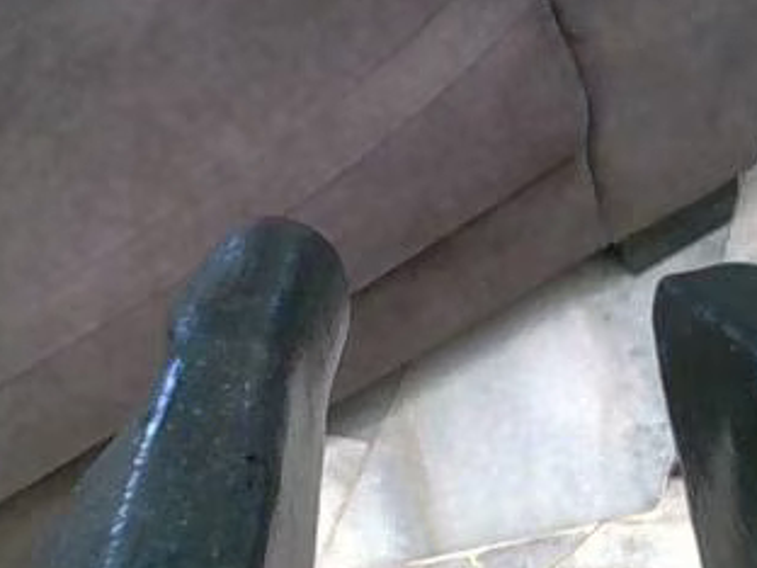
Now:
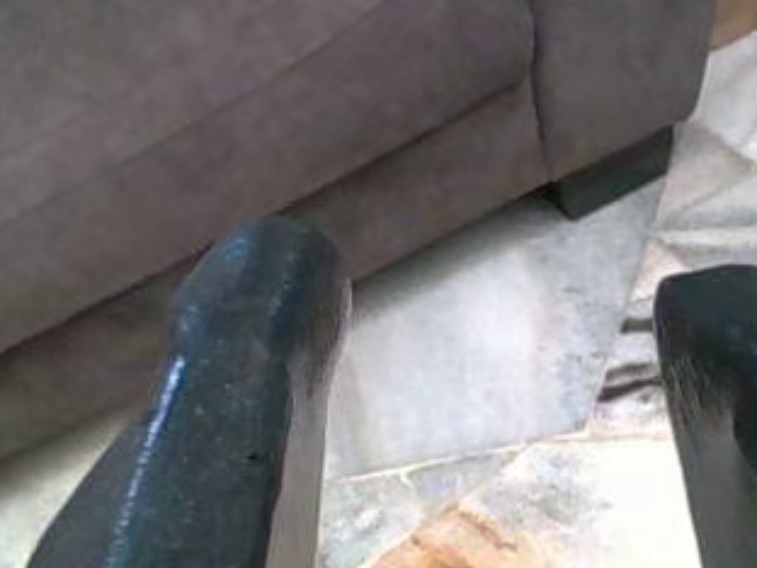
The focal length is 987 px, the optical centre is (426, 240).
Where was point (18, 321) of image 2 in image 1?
[83, 436]
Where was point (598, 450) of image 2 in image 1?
[671, 532]
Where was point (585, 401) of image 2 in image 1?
[657, 477]
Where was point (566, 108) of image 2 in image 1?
[625, 176]
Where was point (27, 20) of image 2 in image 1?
[71, 146]
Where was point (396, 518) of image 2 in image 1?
out of view
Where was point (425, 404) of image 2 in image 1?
[493, 480]
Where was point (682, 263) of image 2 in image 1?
hidden
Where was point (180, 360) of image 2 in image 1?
on the gripper
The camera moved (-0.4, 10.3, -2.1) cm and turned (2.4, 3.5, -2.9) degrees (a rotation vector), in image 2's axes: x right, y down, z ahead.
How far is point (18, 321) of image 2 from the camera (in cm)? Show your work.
Match in image 1: (83, 436)
Lens distortion: small
Corrected for the turn = (83, 436) rotated by (-2.4, -3.5, 2.9) degrees = (-1, 465)
Shift in y = 465 - 321 = 144 px
Pixels from centre = 465 - 240 = 225 px
Depth = (focal length * move down - pixels from centre * move ahead) / shift = (987 * 10.3 - 225 * (-2.1)) / 144 = (10166.1 - (-472.5)) / 144 = 10638.6 / 144 = 73.9 cm
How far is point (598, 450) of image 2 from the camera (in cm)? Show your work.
Match in image 1: (671, 532)
Lens distortion: small
Corrected for the turn = (671, 532) rotated by (-2.4, -3.5, 2.9) degrees = (595, 584)
Shift in y = 584 - 450 = 134 px
Pixels from centre = 584 - 240 = 344 px
Depth = (focal length * move down - pixels from centre * move ahead) / shift = (987 * 10.3 - 344 * (-2.1)) / 134 = (10166.1 - (-722.4)) / 134 = 10888.5 / 134 = 81.3 cm
